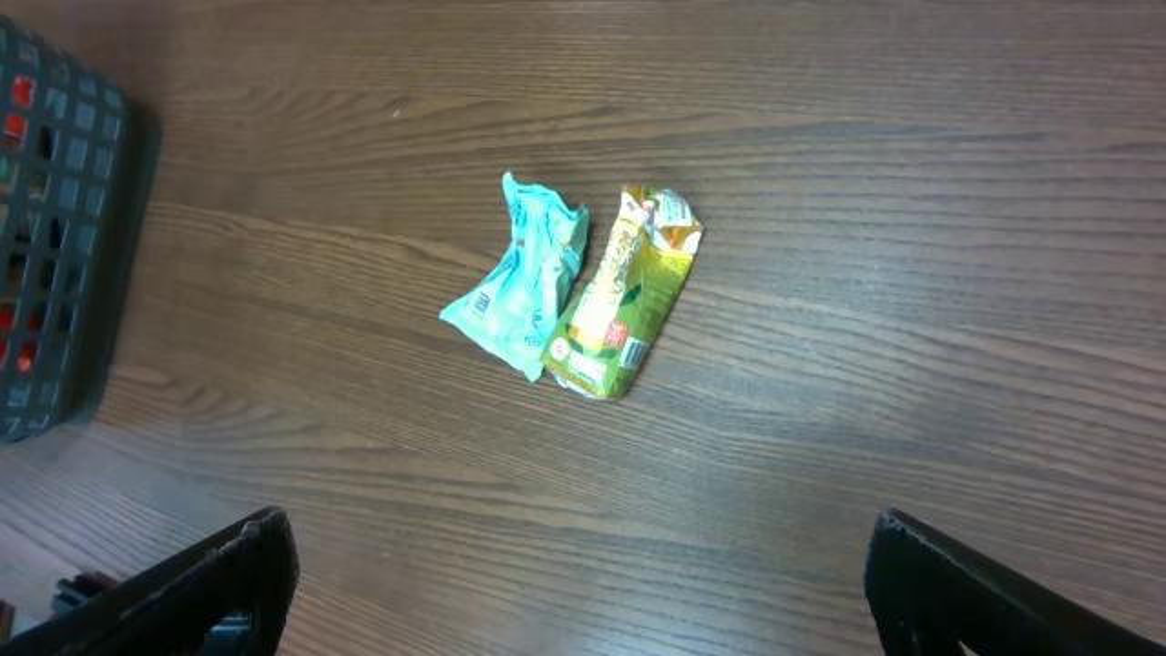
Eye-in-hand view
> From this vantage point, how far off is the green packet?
From where the picture was taken, the green packet is about 367 millimeters away.
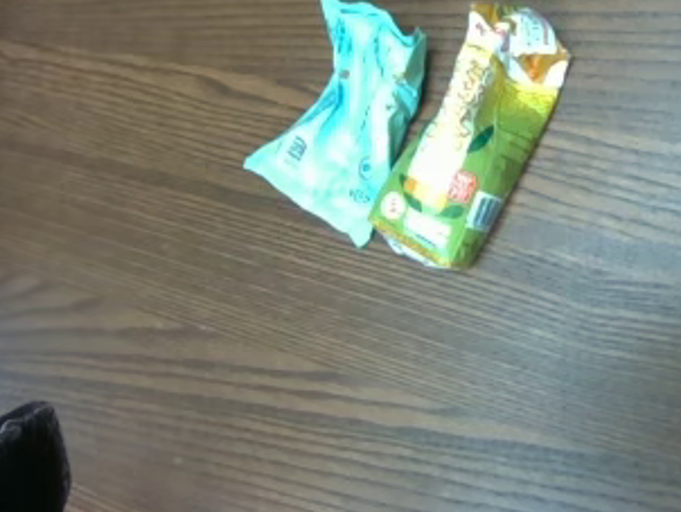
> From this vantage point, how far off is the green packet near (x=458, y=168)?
From where the picture was taken, the green packet near (x=458, y=168) is about 367 millimeters away.
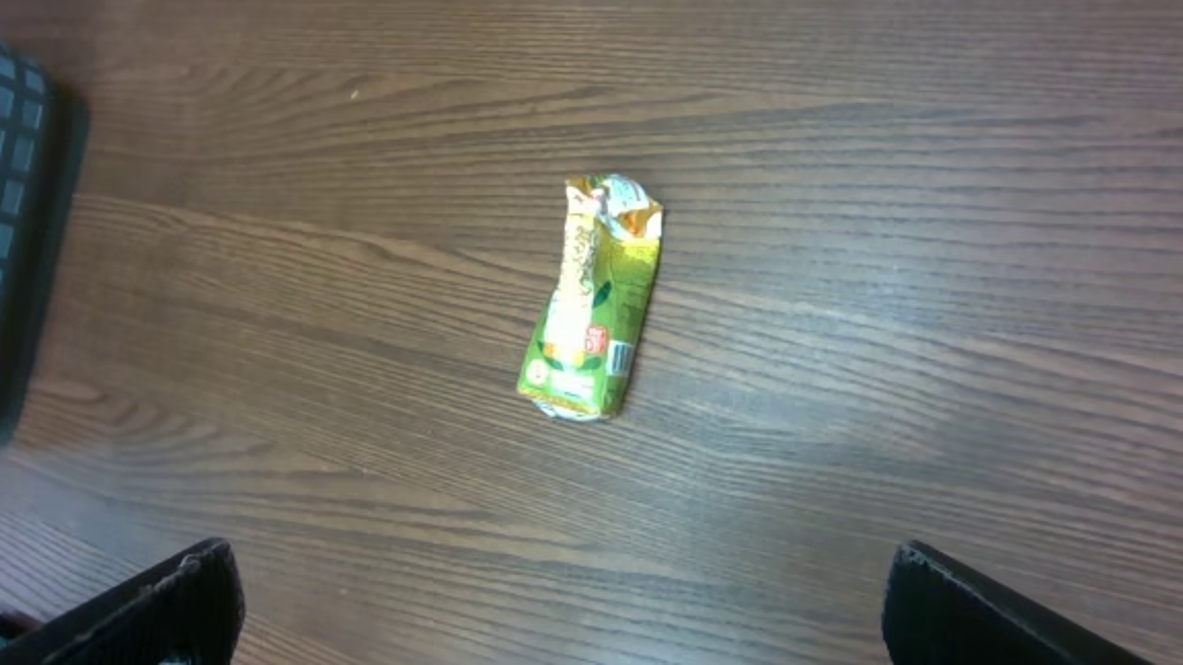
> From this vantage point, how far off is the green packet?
From where the picture was taken, the green packet is about 370 millimeters away.
